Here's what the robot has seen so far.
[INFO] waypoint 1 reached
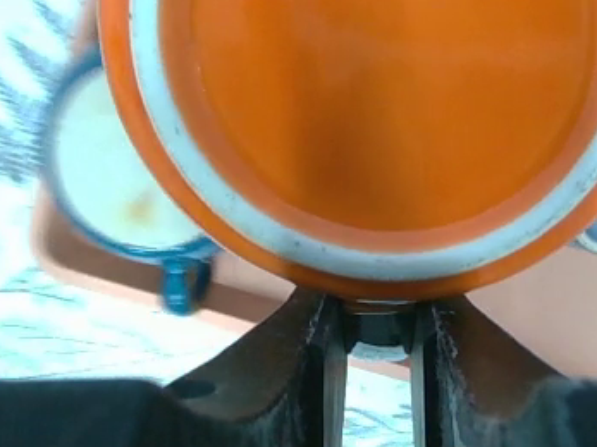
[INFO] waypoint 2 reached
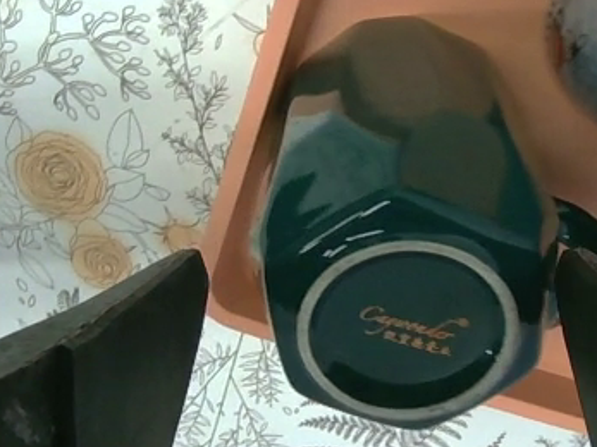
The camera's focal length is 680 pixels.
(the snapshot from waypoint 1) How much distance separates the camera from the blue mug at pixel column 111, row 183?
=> The depth is 0.230 metres.
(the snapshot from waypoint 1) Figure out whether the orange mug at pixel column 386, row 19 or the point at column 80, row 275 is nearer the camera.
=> The orange mug at pixel column 386, row 19 is closer.
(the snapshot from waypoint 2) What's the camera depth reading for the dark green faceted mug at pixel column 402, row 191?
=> The dark green faceted mug at pixel column 402, row 191 sits about 0.131 metres away.
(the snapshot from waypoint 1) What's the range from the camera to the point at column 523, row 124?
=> It's roughly 0.089 metres from the lens.
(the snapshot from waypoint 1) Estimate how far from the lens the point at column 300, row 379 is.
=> The camera is 0.081 metres from the point at column 300, row 379.
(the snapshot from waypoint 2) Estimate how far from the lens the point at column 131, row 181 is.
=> Its depth is about 0.282 metres.
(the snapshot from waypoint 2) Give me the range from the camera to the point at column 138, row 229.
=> It's roughly 0.293 metres from the lens.
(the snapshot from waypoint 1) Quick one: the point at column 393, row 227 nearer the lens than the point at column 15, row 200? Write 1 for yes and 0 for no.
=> 1
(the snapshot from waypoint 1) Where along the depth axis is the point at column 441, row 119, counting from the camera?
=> I'd estimate 0.091 metres.
